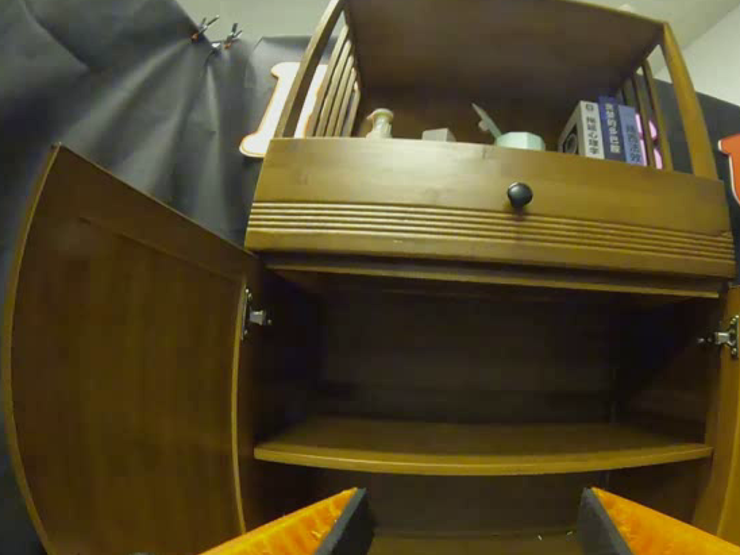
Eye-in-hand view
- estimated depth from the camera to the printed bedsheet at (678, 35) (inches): Not in this picture
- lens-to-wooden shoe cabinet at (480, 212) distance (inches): 16.5
